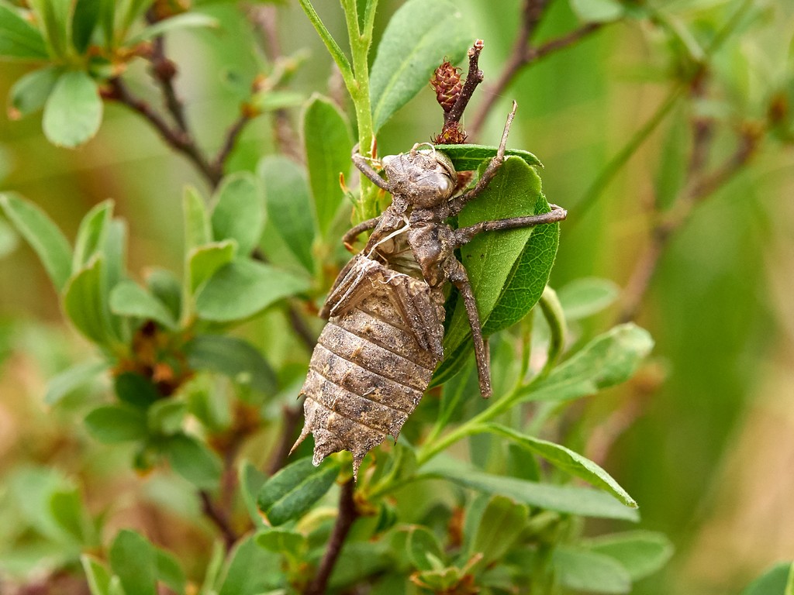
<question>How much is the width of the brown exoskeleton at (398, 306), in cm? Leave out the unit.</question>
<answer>1</answer>
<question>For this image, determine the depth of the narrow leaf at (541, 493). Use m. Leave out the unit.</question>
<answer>0.08</answer>
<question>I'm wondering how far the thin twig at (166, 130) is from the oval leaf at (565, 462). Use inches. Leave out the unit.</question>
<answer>2</answer>
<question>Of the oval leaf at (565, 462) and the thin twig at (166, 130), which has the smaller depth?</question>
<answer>oval leaf</answer>
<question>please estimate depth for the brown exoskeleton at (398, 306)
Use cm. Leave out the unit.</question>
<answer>8</answer>
